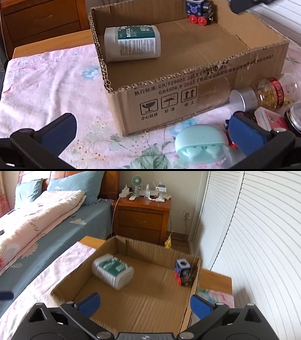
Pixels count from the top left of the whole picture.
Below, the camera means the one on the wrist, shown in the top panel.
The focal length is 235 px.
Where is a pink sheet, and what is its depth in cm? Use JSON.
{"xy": [51, 88], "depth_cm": 35.2}
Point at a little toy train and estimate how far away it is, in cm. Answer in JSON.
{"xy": [200, 11], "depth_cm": 45.2}
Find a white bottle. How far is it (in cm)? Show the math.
Location: (133, 43)
Endpoints: (105, 45), (160, 41)
Span in pixels = √((160 − 105)² + (45 − 41)²) = 55 px
Actual span ≈ 8.1 cm
Distance from the camera = focal length × actual span ÷ span in pixels = 235 × 8.1 ÷ 55 = 34.6 cm
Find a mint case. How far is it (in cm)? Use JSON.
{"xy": [198, 148], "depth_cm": 23.9}
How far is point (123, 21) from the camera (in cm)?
45.7
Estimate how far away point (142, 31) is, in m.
0.356
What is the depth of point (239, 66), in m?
0.273
